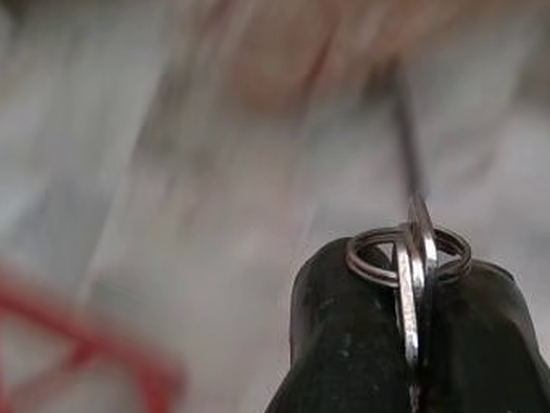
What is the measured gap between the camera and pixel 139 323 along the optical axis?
962 mm

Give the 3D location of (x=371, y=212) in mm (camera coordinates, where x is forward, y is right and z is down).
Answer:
(944, 142, 10)

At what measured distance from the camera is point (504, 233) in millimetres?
862

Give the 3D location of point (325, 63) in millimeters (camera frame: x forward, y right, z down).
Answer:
(779, 61, -166)

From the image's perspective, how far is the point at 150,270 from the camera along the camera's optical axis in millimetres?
1012

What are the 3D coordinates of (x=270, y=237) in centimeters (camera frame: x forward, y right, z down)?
(97.7, -0.5, 4.9)

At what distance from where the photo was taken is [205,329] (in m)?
0.920

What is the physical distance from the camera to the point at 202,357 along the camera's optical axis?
896 mm

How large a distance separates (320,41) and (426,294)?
0.707m

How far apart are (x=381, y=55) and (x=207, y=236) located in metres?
0.397

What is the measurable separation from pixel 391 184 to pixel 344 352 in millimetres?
909

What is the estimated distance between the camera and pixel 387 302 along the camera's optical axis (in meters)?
0.081

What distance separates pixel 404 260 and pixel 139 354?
0.807 meters

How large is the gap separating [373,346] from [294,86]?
739 mm

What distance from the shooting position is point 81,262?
1.066 meters

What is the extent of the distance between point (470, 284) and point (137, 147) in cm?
113.6

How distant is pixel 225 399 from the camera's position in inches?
33.50

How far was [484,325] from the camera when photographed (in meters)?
0.073
